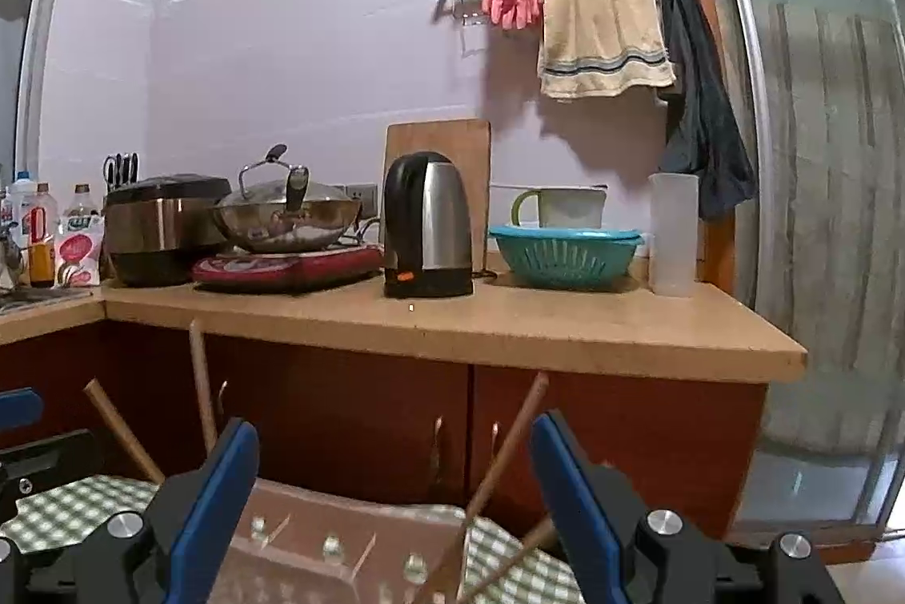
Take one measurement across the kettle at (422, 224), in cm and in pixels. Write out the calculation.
Actual size ~ 13.9 cm
Edge pixels: (384, 226), (469, 222)
Size in pixels = sqrt((469 - 384)**2 + (226 - 222)**2) = 85 px
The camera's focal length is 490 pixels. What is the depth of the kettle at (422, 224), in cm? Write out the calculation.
Depth = focal length * actual size / size in pixels = 490 * 13.9 / 85 = 80.1 cm
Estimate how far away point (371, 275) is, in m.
1.01
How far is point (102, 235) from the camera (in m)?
1.07
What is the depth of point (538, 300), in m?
0.74
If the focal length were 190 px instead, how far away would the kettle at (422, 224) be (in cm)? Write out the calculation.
Depth = focal length * actual size / size in pixels = 190 * 13.9 / 85 = 31.1 cm
